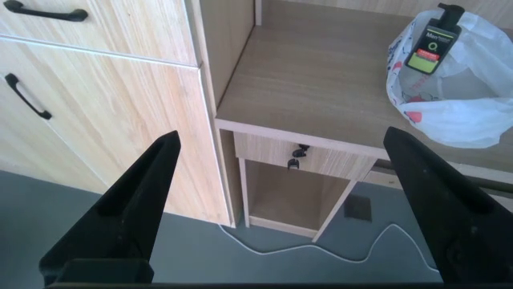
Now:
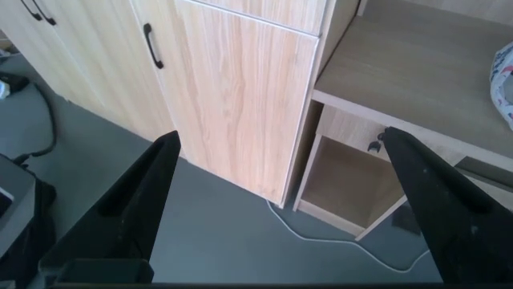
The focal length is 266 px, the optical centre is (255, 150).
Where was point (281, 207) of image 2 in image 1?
[234, 227]
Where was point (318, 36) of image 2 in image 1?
[198, 66]
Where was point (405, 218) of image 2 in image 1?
[356, 207]
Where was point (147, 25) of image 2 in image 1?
[11, 75]
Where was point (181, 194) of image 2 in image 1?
hidden
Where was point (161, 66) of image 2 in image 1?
[48, 116]
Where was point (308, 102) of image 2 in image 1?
[217, 131]
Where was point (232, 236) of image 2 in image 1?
[188, 270]
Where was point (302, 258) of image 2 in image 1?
[263, 274]
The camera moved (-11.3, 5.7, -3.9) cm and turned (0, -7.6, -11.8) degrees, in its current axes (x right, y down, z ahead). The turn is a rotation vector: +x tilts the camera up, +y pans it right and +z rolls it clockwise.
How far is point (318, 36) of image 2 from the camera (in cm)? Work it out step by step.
Match in image 1: (198, 66)
Lens distortion: small
With the camera's turn undone = (198, 66) rotated by (0, 7.6, 11.8) degrees = (252, 61)
Shift in x = 252 - 318 = -66 px
Pixels from centre = 252 - 255 = -3 px
Depth = (focal length × move right - pixels from centre × move ahead) / shift = (266 × (-11.3) - (-3) × (-3.9)) / (-66) = (-3005.8 - 11.7) / (-66) = -3017.5 / (-66) = 45.7 cm
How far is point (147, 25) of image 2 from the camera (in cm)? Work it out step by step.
Match in image 1: (11, 75)
Lens distortion: small
With the camera's turn undone = (11, 75) rotated by (0, 7.6, 11.8) degrees = (87, 42)
Shift in x = 87 - 147 = -60 px
Pixels from centre = 87 - 255 = -168 px
Depth = (focal length × move right - pixels from centre × move ahead) / shift = (266 × (-11.3) - (-168) × (-3.9)) / (-60) = (-3005.8 - 655.2) / (-60) = -3661 / (-60) = 61.0 cm
